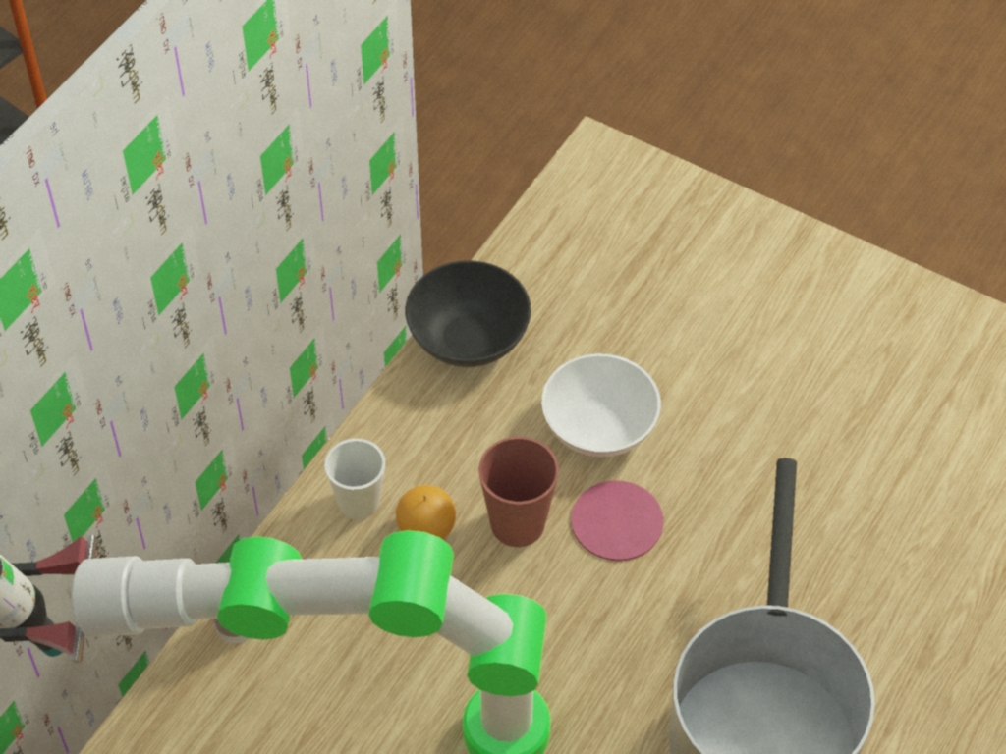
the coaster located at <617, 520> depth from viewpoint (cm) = 233
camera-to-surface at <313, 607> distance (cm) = 197
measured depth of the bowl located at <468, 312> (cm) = 249
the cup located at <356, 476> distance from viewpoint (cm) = 234
